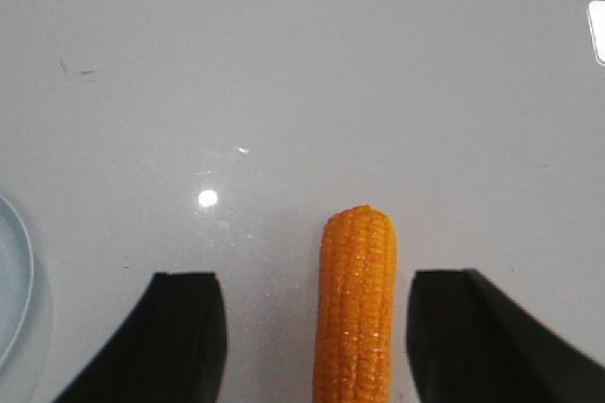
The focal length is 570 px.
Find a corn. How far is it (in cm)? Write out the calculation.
Pixel: (358, 242)
Opposite edges: (317, 327), (390, 330)
Apparent span = √((390 - 317)² + (330 - 327)²) = 73 px
Real span ≈ 3.8 cm
Distance = focal length × real span / apparent span = 570 × 3.8 / 73 = 29.7 cm
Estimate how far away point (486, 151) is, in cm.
40.2
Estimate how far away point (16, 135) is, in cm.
42.0
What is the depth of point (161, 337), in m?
0.091
